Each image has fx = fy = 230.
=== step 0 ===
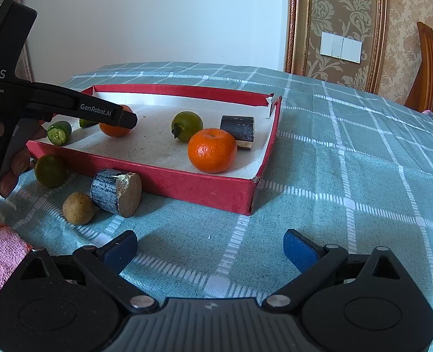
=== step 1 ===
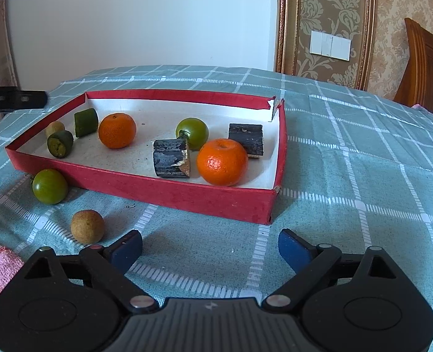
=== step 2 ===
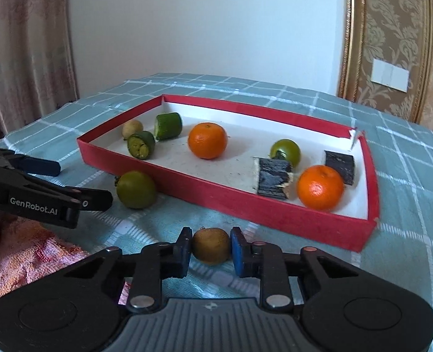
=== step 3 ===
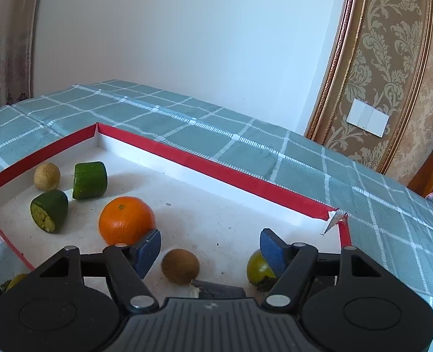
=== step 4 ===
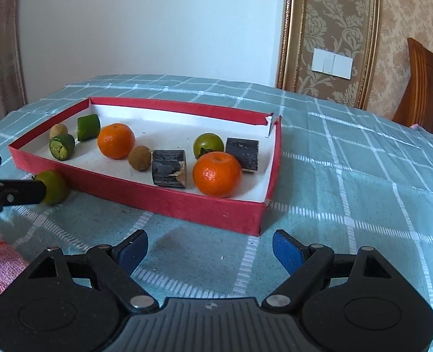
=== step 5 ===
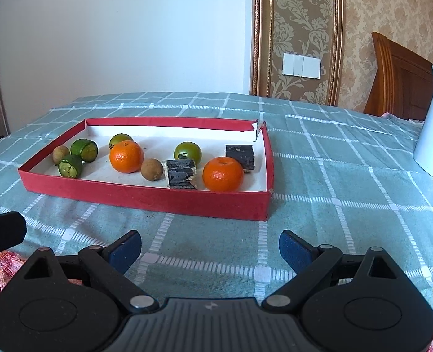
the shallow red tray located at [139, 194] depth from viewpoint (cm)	20.7
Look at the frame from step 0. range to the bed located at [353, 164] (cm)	23.3
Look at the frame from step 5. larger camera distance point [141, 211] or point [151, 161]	point [151, 161]
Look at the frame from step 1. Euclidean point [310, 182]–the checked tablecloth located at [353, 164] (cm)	7.7
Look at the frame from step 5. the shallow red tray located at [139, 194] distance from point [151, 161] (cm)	6.2
